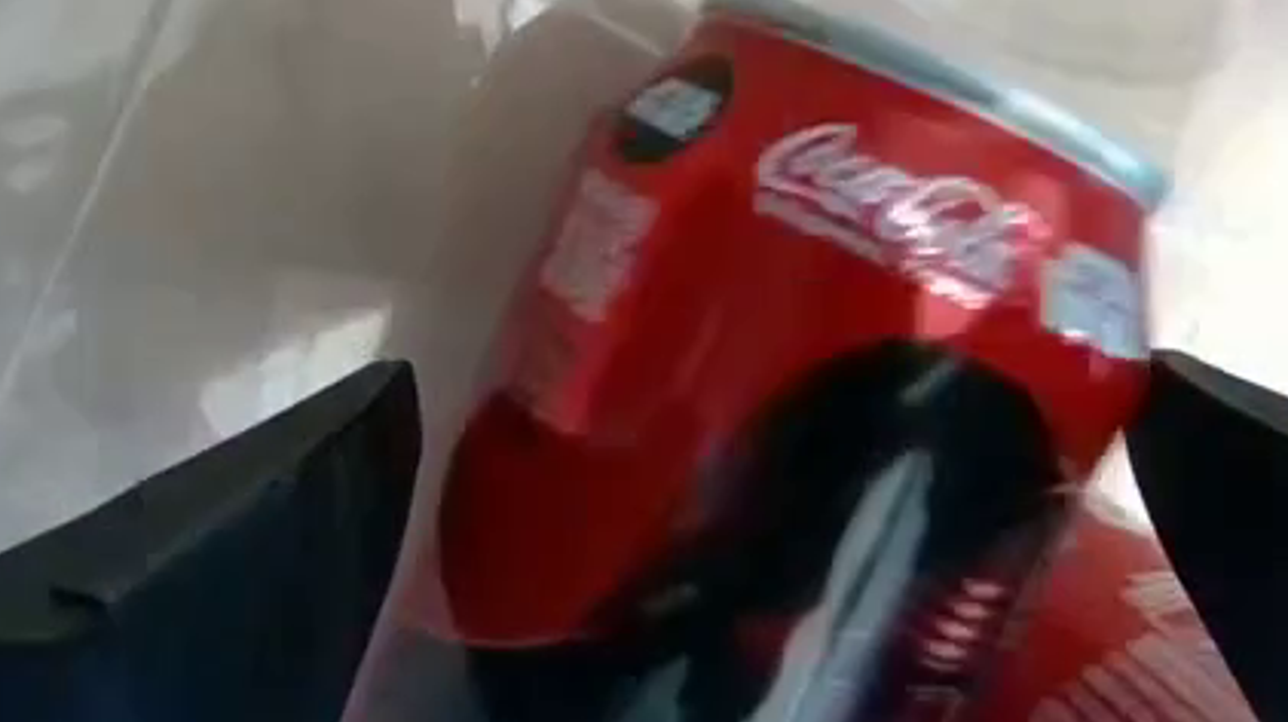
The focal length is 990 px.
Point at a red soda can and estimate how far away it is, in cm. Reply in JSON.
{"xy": [790, 429], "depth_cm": 8.2}
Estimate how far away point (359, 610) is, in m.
0.092
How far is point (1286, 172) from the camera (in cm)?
17.6
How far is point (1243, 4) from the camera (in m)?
0.164
